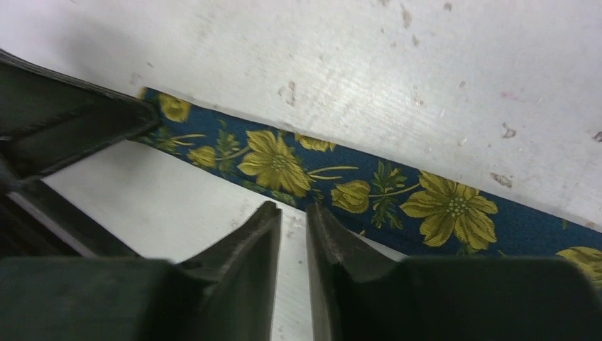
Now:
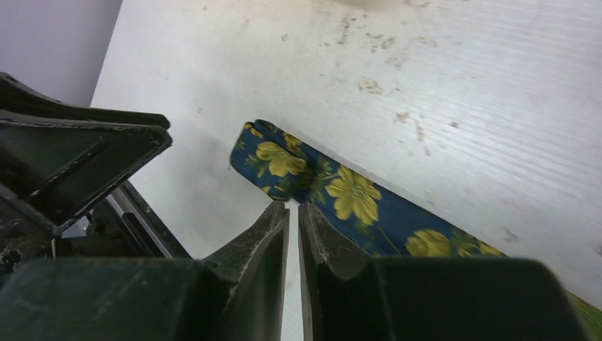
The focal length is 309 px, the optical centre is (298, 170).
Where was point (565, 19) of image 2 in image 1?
out of view
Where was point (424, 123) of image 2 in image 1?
[411, 5]
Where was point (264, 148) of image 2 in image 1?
moved
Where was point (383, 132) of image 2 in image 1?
[359, 19]
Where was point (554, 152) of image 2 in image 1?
[558, 33]
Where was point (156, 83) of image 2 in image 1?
out of view
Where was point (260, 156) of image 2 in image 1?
moved
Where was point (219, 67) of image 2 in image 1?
out of view
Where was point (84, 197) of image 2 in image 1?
moved
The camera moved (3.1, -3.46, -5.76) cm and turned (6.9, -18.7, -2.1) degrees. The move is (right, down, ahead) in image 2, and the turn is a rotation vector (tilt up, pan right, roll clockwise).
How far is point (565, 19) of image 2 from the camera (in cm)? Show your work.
Match in image 1: out of view, so can't triangulate
Depth ~ 16.3 cm
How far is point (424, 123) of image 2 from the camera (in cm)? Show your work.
Match in image 1: (411, 5)
Lens distortion: small
Corrected for the turn = (411, 5) rotated by (-6.9, 18.7, 2.1) degrees = (541, 30)
Disparity in x = 541 - 424 = 117 px
Pixels from centre = 541 - 298 = 243 px
Depth = (focal length * move right - pixels from centre * move ahead) / disparity = (309 * 3.1 - 243 * (-5.76)) / 117 = (957.9 - (-1399.68)) / 117 = 2357.58 / 117 = 20.2 cm
